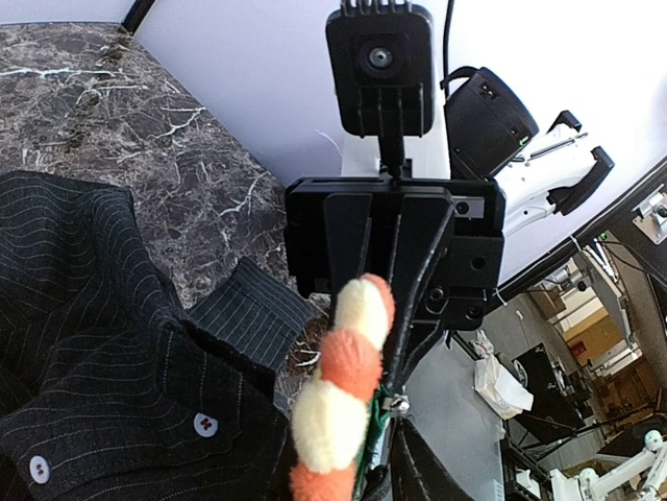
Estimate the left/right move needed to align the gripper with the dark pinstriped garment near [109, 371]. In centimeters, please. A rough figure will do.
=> Left: 16 centimeters.
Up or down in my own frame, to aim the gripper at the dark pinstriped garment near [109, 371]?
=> Down.
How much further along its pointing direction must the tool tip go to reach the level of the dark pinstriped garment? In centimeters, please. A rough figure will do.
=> 10 centimeters.
